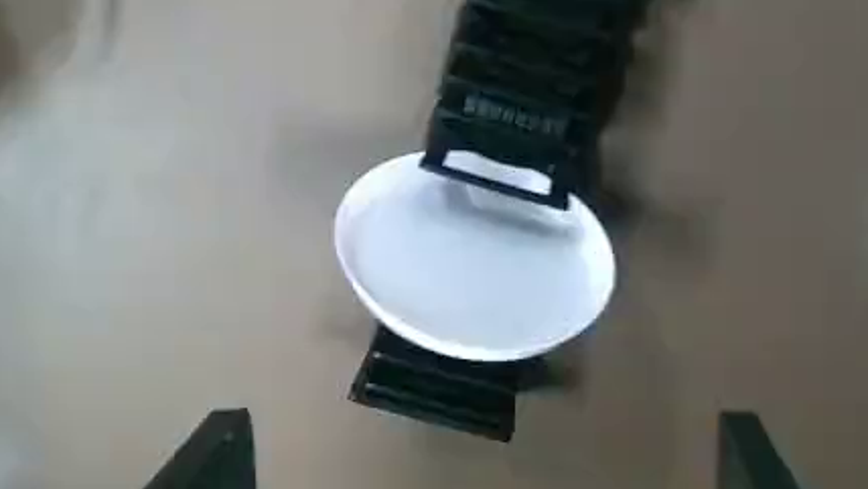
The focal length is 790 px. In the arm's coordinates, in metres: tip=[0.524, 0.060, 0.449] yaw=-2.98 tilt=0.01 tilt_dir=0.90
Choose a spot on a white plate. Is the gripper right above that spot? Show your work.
White plate: pixel (475, 272)
Where the gripper would land: (529, 149)
Offset right in the picture: about -0.035 m
Offset up in the picture: about -0.075 m
Picture right, in the arm's axes = (cos(yaw), sin(yaw)) = (cos(-2.98), sin(-2.98)) = (-0.987, -0.161)
Picture up, in the arm's axes = (-sin(yaw), cos(yaw)) = (0.161, -0.987)
Move = offset right * picture right + offset up * picture up = -0.035 * (-0.987, -0.161) + (-0.075) * (0.161, -0.987) = (0.022, 0.080) m
Goal = tip + move = (0.524, 0.060) + (0.022, 0.080) = (0.546, 0.140) m
Distance to move = sqrt(0.022^2 + 0.080^2) = 0.083 m
Lined up (within 0.02 m)? 0.083 >= 0.02, so no
